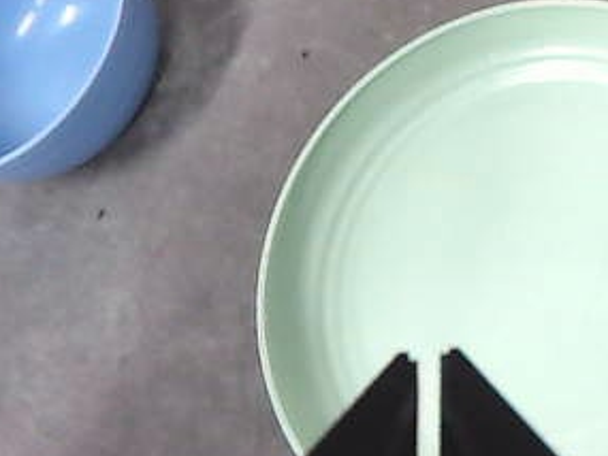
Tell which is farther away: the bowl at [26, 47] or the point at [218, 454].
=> The bowl at [26, 47]
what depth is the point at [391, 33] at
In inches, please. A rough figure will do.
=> 16 in
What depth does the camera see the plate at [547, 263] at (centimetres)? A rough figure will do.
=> 34 cm
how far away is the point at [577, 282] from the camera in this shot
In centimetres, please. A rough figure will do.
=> 33 cm
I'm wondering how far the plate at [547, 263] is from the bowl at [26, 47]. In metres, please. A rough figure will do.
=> 0.31 m
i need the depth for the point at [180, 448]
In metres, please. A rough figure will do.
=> 0.40 m
